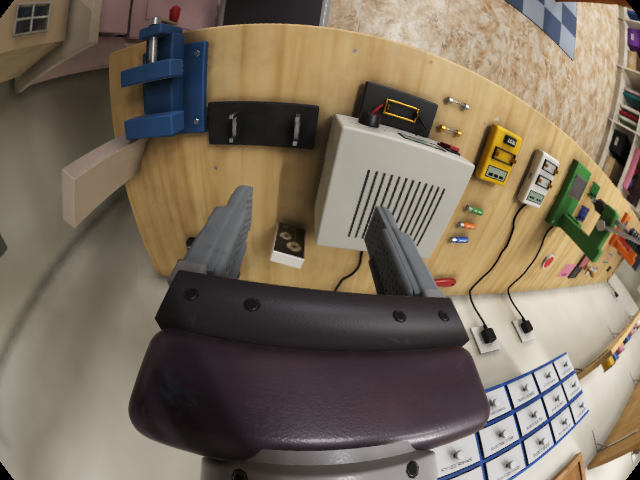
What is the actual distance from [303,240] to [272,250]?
2.69 inches

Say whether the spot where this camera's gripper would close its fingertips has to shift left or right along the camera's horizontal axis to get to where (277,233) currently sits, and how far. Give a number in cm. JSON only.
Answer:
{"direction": "left", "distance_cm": 6.9}

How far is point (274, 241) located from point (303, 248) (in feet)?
0.169

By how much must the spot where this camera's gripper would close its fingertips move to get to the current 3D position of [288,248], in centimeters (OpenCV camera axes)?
(-4.7, 3.1, 23.5)

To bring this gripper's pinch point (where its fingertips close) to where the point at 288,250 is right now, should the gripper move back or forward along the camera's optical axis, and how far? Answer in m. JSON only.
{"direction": "forward", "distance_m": 0.232}

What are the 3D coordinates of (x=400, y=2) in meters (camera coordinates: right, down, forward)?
(0.364, -1.075, 0.623)

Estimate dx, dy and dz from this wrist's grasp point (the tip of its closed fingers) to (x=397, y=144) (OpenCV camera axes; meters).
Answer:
(0.093, -0.092, 0.090)

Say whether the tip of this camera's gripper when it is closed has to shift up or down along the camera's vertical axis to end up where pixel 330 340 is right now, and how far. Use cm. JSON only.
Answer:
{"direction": "down", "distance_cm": 4.3}

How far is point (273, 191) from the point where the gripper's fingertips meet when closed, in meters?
0.265

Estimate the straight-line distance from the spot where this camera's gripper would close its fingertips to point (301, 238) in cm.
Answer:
27.1

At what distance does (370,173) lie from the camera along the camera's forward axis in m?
0.266

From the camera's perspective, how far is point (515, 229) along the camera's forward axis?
1.510 feet

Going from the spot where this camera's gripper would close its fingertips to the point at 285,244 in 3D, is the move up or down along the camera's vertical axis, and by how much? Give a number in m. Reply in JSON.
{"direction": "down", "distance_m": 0.025}

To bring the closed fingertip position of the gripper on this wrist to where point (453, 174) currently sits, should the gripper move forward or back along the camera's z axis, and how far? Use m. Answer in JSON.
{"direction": "forward", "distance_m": 0.111}

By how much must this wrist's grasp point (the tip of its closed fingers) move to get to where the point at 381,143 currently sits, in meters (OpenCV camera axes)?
(0.074, -0.091, 0.090)

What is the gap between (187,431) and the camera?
0.030 metres

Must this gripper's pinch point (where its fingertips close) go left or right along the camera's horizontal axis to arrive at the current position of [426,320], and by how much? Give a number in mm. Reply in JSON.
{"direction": "right", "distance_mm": 39}

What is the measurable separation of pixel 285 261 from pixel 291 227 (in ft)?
0.257

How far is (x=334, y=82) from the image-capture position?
0.287 metres

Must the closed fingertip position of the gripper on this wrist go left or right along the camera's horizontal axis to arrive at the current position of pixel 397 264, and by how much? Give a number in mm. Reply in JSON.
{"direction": "right", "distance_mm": 41}
